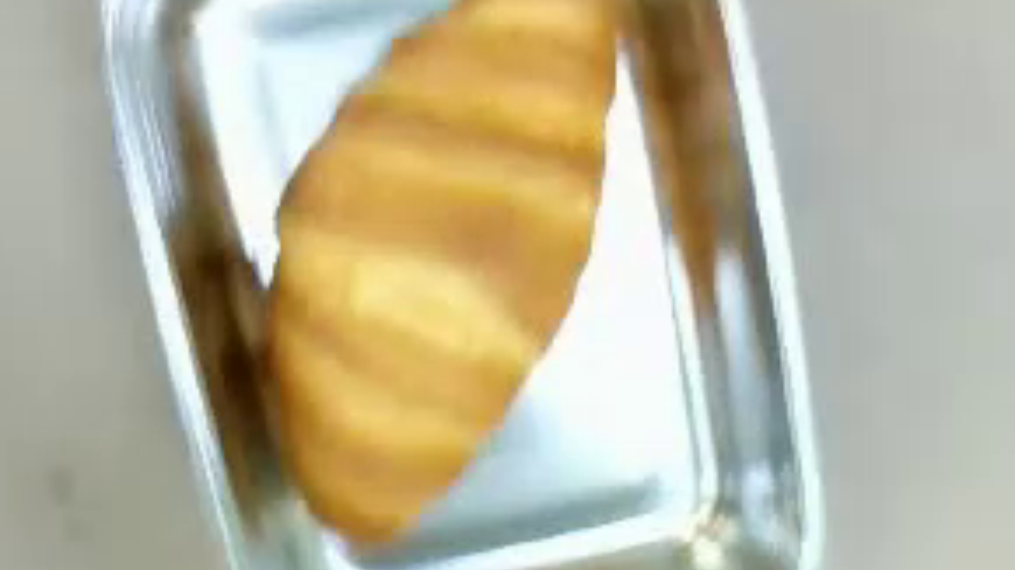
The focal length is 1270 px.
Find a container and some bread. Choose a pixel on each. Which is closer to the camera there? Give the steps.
Container: pixel (628, 536), depth ~ 32.1 cm
Bread: pixel (435, 222), depth ~ 26.0 cm
Compare the depths: 26.0 < 32.1
Closer: bread
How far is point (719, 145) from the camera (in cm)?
26.4
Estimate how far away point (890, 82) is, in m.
0.299
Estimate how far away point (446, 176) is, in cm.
26.0
